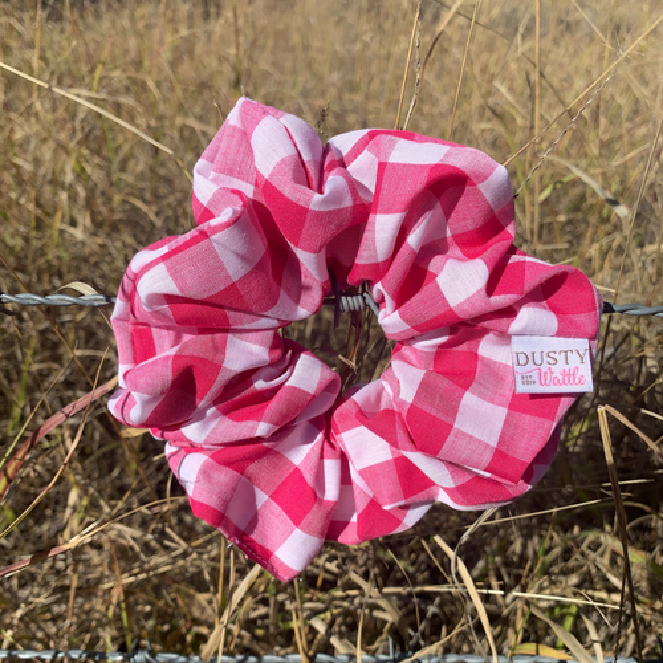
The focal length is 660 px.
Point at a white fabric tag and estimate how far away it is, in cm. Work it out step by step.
Pixel: (552, 365)
Edge pixels: (513, 360), (590, 370)
Size in pixels = sqrt((590 - 513)^2 + (370 - 360)^2) = 78 px
True size ≈ 2.4 cm
Depth = focal length * true size / size in pixels = 660 * 2.4 / 78 = 20.3 cm
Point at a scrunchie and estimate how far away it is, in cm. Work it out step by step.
Pixel: (285, 393)
Edge pixels: (110, 405), (576, 269)
Size in pixels = sqrt((576 - 110)^2 + (405 - 269)^2) = 485 px
True size ≈ 15.0 cm
Depth = focal length * true size / size in pixels = 660 * 15.0 / 485 = 20.4 cm
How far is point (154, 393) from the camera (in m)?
0.199
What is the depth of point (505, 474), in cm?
20.8
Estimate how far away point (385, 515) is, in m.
0.223
